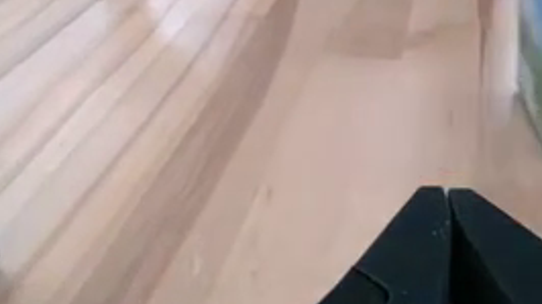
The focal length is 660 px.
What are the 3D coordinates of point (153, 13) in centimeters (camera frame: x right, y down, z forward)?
(-7.4, -9.1, 44.4)

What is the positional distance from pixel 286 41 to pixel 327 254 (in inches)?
7.00

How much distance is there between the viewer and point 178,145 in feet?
1.06

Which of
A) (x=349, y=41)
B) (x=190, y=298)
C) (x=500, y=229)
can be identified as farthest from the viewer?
(x=349, y=41)

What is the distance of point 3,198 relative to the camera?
11.79 inches

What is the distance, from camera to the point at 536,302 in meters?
0.06

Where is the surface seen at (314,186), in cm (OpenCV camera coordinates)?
(2.0, 1.5, 28.9)

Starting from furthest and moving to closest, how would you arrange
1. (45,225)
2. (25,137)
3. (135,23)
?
(135,23) > (25,137) > (45,225)

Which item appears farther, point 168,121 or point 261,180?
point 168,121

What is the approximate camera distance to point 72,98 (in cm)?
36.1

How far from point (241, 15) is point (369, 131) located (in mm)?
154

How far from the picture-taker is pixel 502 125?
1.034 feet

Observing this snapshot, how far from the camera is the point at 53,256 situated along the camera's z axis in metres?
0.27

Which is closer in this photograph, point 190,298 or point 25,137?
point 190,298

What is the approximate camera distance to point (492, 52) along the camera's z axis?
376mm

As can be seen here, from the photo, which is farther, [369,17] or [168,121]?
[369,17]

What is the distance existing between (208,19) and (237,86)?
8.8 centimetres

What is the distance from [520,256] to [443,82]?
288 millimetres

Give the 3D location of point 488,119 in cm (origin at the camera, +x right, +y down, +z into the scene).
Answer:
(10.9, -1.6, 32.1)

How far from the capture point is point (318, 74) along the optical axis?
0.37 m

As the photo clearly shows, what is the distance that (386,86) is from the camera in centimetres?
35.3

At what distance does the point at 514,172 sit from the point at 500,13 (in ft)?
0.56
